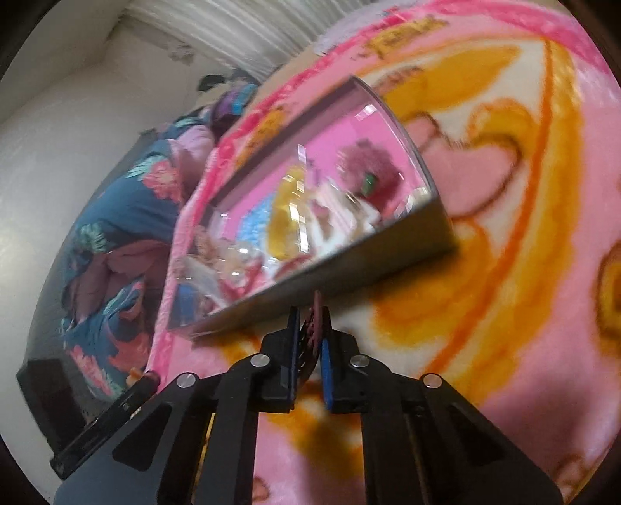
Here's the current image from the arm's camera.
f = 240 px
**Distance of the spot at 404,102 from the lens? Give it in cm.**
~18.8 cm

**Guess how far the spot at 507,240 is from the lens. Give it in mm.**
~86 mm

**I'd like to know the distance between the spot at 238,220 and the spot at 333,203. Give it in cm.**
~21.7 cm

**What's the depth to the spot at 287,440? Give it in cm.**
~11.1 cm

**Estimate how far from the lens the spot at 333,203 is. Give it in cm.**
~14.3 cm

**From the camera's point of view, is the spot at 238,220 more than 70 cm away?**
No

